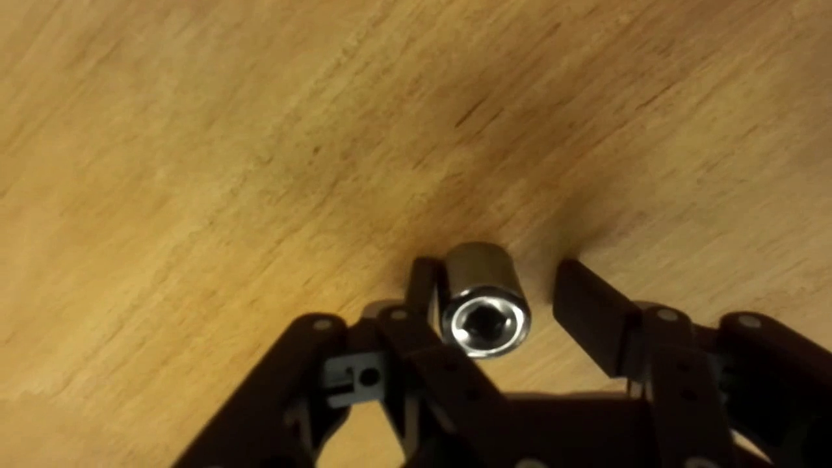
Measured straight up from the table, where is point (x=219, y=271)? It's 0.0 in up.
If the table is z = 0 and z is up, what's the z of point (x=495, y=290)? It's 0.8 in up.
